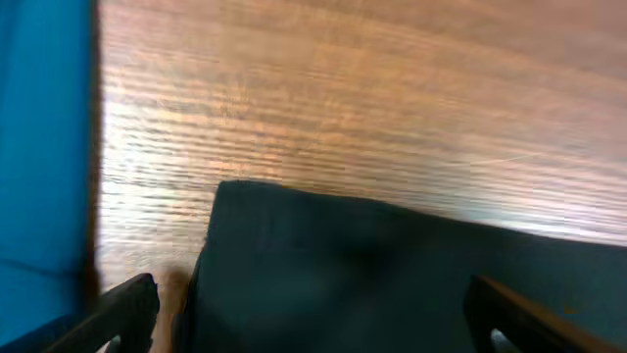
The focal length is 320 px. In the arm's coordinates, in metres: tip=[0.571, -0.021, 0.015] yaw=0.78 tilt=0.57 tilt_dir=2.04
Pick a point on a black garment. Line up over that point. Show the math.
Black garment: pixel (334, 274)
Where the gripper would land: (300, 274)
Error right in the image ≈ 0.013 m
Error up in the image ≈ 0.000 m
Image right, in the arm's axes = (cos(yaw), sin(yaw)) = (cos(0.78), sin(0.78)) = (0.711, 0.703)
Image up, in the arm's axes = (-sin(yaw), cos(yaw)) = (-0.703, 0.711)
Move = error right × image right + error up × image up = 0.013 × (0.711, 0.703) + 0.000 × (-0.703, 0.711) = (0.009, 0.009) m
New position = tip + move = (0.571, -0.021) + (0.009, 0.009) = (0.580, -0.012) m
Distance to move = √(0.009² + 0.009²) = 0.013 m
Already lined up (within 0.02 m)? 0.013 < 0.02, so yes
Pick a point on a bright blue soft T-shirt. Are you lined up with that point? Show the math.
Bright blue soft T-shirt: pixel (44, 25)
Where the gripper would land: (300, 274)
Error right in the image ≈ -0.082 m
Error up in the image ≈ 0.079 m
Image right, in the arm's axes = (cos(yaw), sin(yaw)) = (cos(0.78), sin(0.78)) = (0.711, 0.703)
Image up, in the arm's axes = (-sin(yaw), cos(yaw)) = (-0.703, 0.711)
Move = error right × image right + error up × image up = -0.082 × (0.711, 0.703) + 0.079 × (-0.703, 0.711) = (-0.114, -0.001) m
New position = tip + move = (0.571, -0.021) + (-0.114, -0.001) = (0.457, -0.022) m
Distance to move = √((-0.114)² + (-0.001)²) = 0.114 m
Lined up (within 0.02 m)? 0.114 ≥ 0.02, so no
